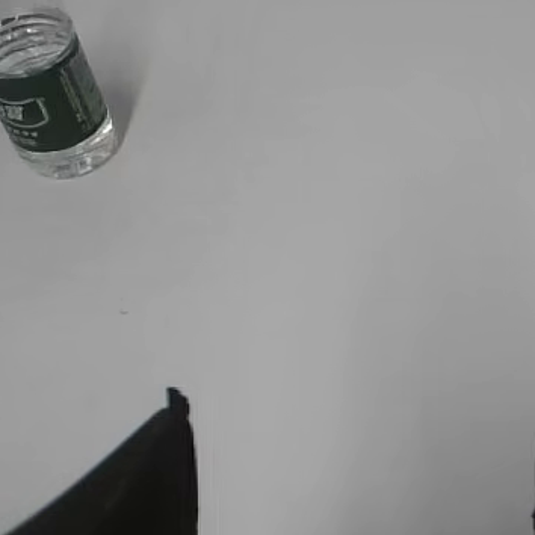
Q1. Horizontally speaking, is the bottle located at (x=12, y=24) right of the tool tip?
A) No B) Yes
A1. A

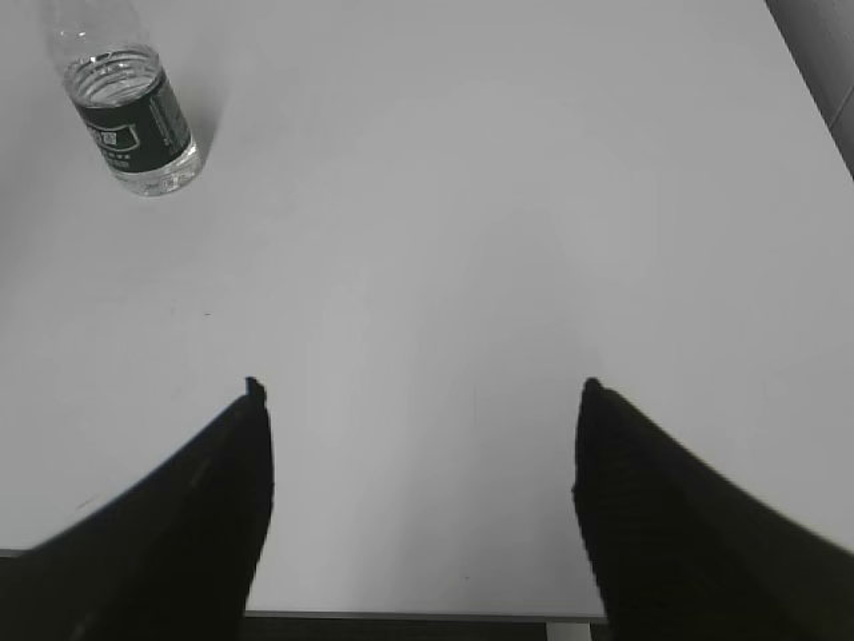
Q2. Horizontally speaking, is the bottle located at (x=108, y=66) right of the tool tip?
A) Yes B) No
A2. B

